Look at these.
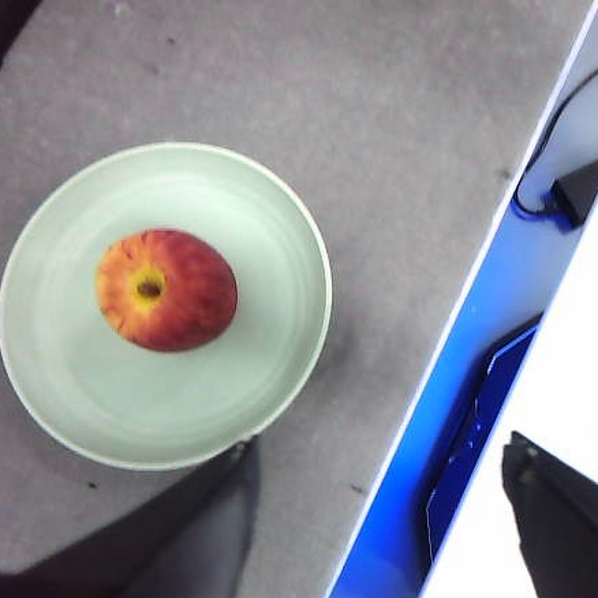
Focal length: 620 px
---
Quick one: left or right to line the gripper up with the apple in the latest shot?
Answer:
left
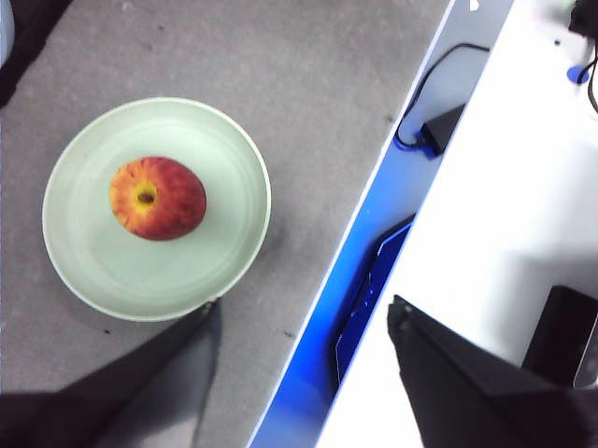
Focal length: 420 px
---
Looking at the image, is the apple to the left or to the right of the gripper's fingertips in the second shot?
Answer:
left
